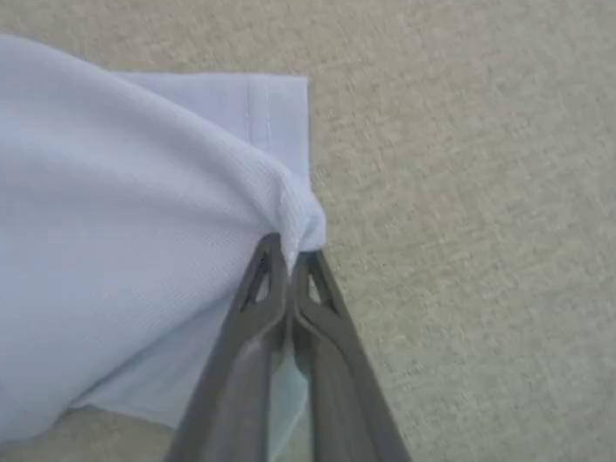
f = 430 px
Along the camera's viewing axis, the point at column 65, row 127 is 121 millimeters out.
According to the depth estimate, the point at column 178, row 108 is 119 millimeters from the camera.
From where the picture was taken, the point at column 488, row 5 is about 147 millimeters away.
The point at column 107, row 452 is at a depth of 121 millimeters.
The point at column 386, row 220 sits 131 millimeters from the camera.
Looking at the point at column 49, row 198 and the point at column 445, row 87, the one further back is the point at column 445, row 87.
